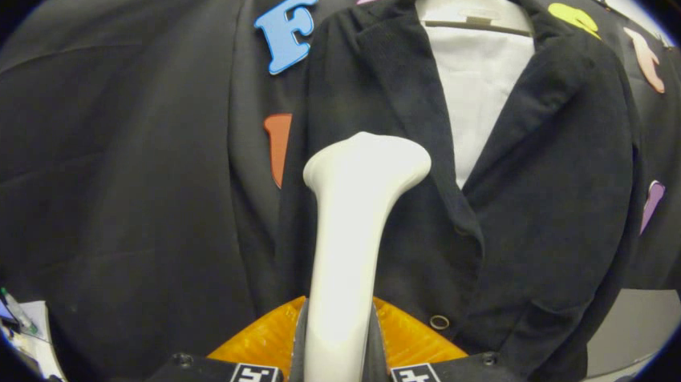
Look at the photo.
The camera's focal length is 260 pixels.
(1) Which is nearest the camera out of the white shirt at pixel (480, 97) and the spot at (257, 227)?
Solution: white shirt at pixel (480, 97)
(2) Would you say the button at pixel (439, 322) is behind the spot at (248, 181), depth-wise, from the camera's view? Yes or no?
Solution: No
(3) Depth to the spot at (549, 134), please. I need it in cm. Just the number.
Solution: 16.5
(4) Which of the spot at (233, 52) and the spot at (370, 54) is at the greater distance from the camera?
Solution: spot at (233, 52)
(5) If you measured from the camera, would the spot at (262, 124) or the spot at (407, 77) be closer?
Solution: spot at (407, 77)
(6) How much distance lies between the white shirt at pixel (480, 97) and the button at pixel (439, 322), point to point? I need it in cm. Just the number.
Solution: 25.7
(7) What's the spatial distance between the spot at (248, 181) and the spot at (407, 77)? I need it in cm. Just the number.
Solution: 70.2
